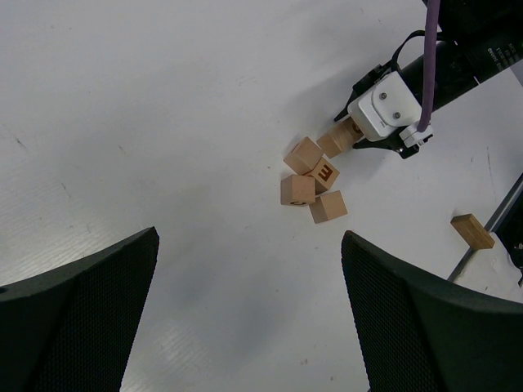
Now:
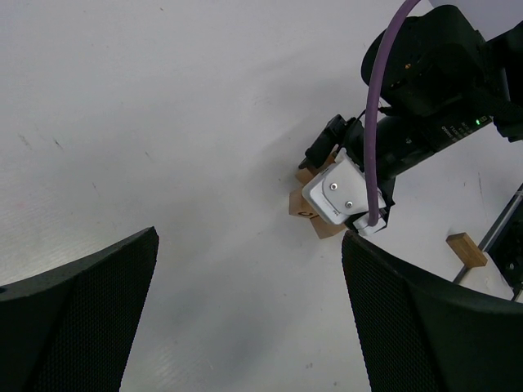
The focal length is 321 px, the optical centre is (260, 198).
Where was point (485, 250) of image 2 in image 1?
[492, 230]
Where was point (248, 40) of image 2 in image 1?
[230, 11]
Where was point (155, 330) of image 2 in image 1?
[139, 335]
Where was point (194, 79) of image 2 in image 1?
[171, 60]
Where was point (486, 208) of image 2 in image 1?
[495, 185]
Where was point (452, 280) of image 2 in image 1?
[456, 264]
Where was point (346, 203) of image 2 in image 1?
moved
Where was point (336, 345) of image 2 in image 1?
[332, 338]
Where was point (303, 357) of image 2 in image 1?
[298, 353]
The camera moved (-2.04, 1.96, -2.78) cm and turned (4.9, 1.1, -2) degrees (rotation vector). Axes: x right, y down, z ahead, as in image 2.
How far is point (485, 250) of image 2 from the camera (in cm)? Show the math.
Match in image 1: (492, 230)
Lens distortion: small
With the camera's turn undone = (492, 230) rotated by (-4.9, -1.1, 2) degrees = (484, 265)
Disparity in y = 265 − 250 = 15 px
Pixels from centre = 265 − 198 = 67 px
Depth = (focal length × move down − pixels from centre × move ahead) ÷ disparity = (321 × 1.96 − 67 × (-2.78)) ÷ 15 = (629.16 − (-186.26)) ÷ 15 = 815.42 ÷ 15 = 54.4 cm
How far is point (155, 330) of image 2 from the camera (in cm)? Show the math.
Match in image 1: (139, 335)
Lens distortion: small
With the camera's turn undone = (139, 335) rotated by (-4.9, -1.1, 2) degrees = (121, 365)
Disparity in y = 365 − 330 = 35 px
Pixels from centre = 365 − 198 = 167 px
Depth = (focal length × move down − pixels from centre × move ahead) ÷ disparity = (321 × 1.96 − 167 × (-2.78)) ÷ 35 = (629.16 − (-464.26)) ÷ 35 = 1093.42 ÷ 35 = 31.2 cm
